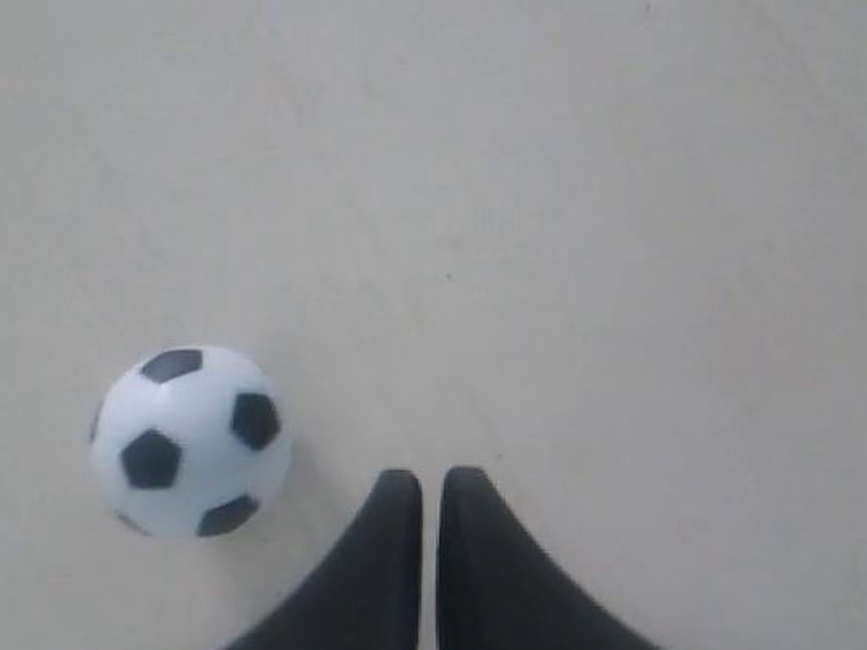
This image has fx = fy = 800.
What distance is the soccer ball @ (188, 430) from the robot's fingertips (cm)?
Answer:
4.6 centimeters
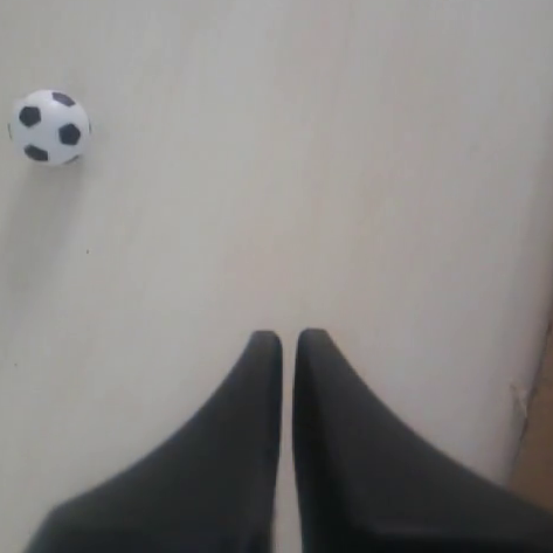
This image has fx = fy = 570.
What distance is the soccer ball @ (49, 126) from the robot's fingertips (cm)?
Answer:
19.1 centimeters
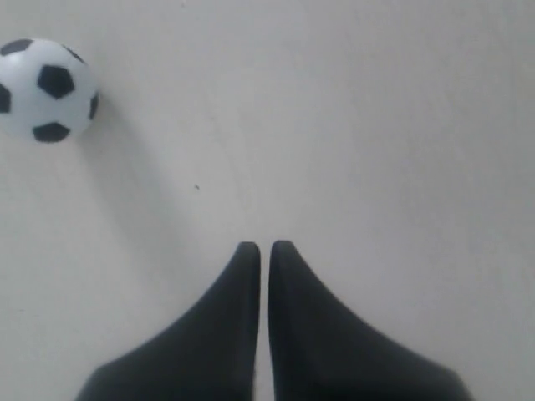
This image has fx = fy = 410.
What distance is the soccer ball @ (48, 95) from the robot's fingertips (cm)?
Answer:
9.0 centimeters
